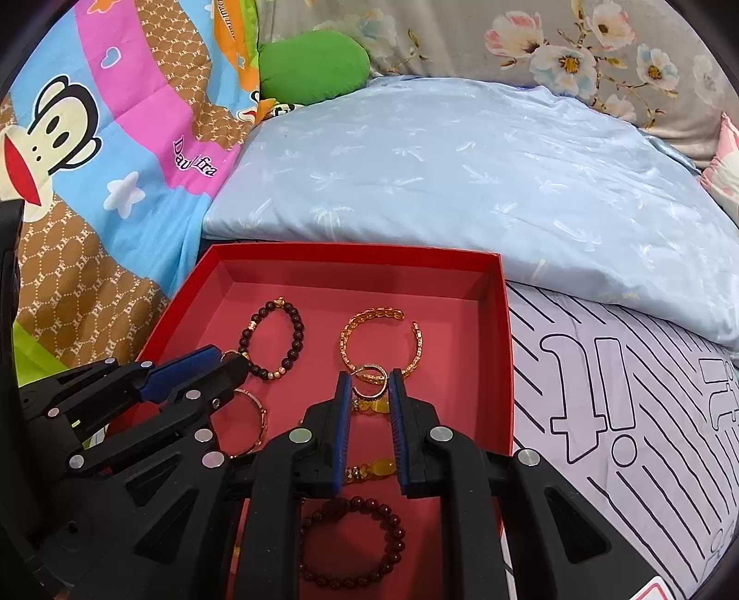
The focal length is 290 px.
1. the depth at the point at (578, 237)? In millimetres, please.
200 millimetres
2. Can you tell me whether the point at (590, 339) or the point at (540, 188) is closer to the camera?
the point at (590, 339)
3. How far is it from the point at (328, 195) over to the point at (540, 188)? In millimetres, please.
227 millimetres
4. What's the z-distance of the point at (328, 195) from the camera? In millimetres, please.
267 millimetres
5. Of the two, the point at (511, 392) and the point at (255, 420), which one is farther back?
the point at (255, 420)
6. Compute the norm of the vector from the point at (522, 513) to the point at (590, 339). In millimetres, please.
190 millimetres
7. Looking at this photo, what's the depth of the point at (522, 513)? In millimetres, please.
48 millimetres
